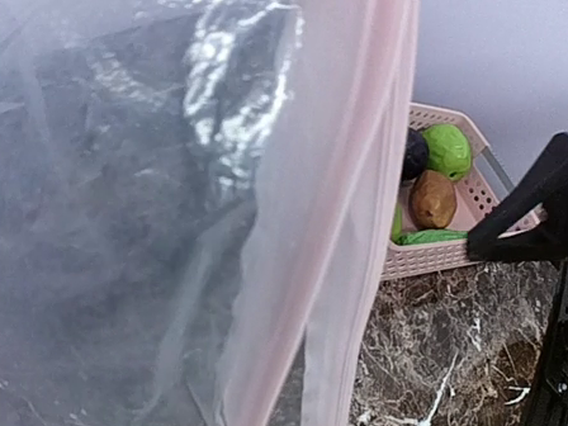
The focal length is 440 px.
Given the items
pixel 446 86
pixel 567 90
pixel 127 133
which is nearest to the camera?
pixel 127 133

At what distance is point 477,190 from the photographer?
0.582 metres

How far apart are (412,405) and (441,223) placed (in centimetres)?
21.0

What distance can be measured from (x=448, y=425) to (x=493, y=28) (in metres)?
0.560

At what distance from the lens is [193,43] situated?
0.341m

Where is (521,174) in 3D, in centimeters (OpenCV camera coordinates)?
(39.9, -6.9, 65.7)

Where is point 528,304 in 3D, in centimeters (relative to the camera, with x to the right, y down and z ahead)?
(34.0, 11.9, 53.0)

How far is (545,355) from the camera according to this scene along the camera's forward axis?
48.5cm

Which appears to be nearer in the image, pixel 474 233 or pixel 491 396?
pixel 474 233

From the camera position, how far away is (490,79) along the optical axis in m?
0.626

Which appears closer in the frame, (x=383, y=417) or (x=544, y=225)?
(x=544, y=225)

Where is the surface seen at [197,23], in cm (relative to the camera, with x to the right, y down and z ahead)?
(-7.1, -16.3, 34.4)

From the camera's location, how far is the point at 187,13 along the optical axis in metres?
0.344

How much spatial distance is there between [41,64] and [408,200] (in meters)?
0.427

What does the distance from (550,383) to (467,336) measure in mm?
147

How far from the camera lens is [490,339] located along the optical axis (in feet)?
1.509

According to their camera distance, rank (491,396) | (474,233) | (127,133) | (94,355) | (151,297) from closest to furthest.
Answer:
(474,233), (94,355), (151,297), (127,133), (491,396)

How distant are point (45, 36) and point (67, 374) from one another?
274 millimetres

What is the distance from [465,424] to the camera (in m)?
0.376

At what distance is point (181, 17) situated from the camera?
34.3 centimetres

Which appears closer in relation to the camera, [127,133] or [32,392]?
[32,392]

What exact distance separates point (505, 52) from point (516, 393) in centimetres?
48.8

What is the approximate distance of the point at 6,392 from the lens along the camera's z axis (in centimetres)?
21.1
